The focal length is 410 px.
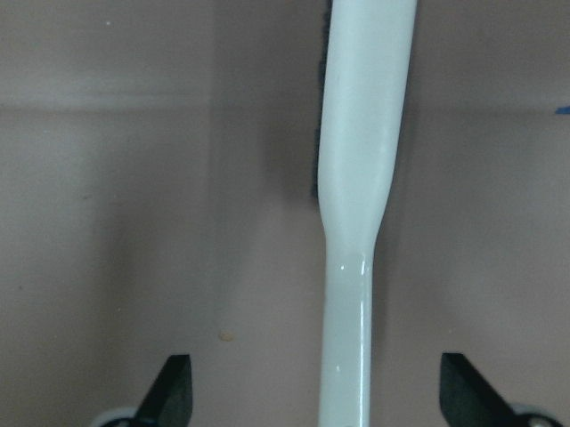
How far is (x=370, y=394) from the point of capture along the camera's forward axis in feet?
0.838

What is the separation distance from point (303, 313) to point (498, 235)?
126 millimetres

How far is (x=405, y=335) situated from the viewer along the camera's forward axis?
252 mm

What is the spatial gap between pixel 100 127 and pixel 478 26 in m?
0.213

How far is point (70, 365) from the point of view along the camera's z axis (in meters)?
0.239

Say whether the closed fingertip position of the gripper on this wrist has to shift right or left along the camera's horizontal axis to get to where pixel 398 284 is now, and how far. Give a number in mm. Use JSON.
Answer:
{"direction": "right", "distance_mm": 54}

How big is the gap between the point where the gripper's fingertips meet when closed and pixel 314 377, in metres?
0.100

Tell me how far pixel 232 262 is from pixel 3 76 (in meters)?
0.155

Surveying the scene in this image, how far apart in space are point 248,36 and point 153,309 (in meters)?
0.161

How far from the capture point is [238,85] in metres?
0.222

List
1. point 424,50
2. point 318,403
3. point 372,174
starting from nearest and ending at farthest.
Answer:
point 372,174, point 424,50, point 318,403

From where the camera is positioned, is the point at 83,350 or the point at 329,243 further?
the point at 83,350

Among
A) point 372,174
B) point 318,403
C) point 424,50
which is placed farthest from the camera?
point 318,403

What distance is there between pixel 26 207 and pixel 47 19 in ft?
0.325

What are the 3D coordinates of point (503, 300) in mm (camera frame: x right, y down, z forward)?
(133, 52, 253)

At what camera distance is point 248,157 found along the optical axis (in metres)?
0.228

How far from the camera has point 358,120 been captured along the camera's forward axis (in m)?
0.198

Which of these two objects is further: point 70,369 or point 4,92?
point 70,369

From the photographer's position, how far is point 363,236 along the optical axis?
211 millimetres

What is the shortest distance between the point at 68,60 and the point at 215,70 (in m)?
0.076

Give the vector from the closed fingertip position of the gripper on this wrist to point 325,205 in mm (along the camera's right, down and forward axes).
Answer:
(7, -62, 49)

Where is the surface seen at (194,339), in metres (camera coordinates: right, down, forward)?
(-0.054, 0.073, 0.242)

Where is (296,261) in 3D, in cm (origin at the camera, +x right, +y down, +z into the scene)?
(0.5, 2.7, 23.9)

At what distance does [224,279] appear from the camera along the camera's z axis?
0.238 m

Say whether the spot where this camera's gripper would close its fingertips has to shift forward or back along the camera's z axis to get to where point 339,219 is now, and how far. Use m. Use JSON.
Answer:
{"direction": "forward", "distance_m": 0.047}

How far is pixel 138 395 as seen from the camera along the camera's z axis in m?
0.245

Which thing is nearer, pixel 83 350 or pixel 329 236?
pixel 329 236
